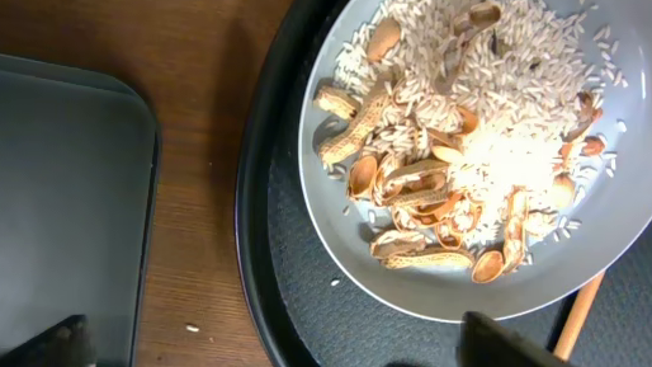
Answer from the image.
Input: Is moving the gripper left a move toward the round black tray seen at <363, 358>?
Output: no
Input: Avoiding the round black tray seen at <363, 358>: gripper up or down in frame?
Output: up
